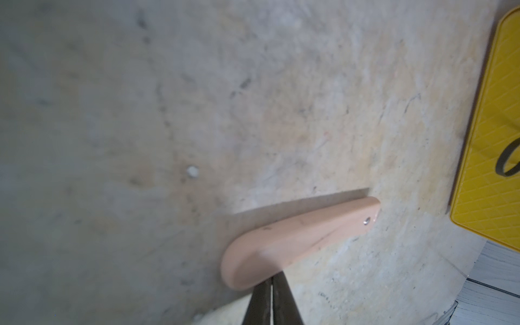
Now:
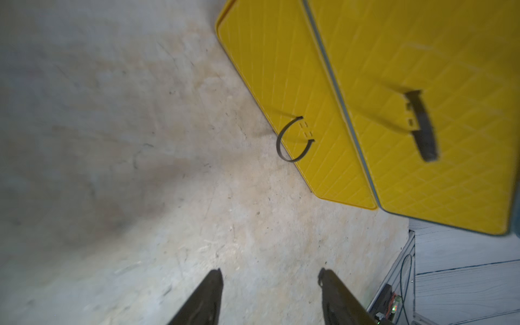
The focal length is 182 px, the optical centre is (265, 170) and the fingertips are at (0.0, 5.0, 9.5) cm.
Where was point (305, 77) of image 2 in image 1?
out of view
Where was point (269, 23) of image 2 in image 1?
out of view
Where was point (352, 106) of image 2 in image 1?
out of view
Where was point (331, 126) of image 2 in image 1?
out of view
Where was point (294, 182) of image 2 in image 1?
[445, 195]
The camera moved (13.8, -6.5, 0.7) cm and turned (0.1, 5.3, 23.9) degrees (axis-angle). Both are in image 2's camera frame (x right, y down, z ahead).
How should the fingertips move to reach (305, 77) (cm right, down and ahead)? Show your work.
Same point in image 1: out of view, so can't triangulate
Depth ≈ 11.8 cm
Right of the camera ≈ 2.6 cm
Down from the camera ≈ -5.7 cm
Offset = (right, down, depth) - fingertips = (2.6, -5.7, 11.8) - (0.0, 5.0, 9.5) = (2.6, -10.7, 2.3) cm
If I closed now, would that point be between the fingertips? no
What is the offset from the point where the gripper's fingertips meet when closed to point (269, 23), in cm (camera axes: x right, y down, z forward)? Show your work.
Same point in image 1: out of view, so can't triangulate
Depth ≈ 10.7 cm
Right of the camera ≈ 0.3 cm
Down from the camera ≈ -8.1 cm
Offset = (right, down, depth) - fingertips = (0.3, -8.1, 10.7) - (0.0, 5.0, 9.5) = (0.3, -13.1, 1.2) cm
If I closed now, would that point be between the fingertips? no
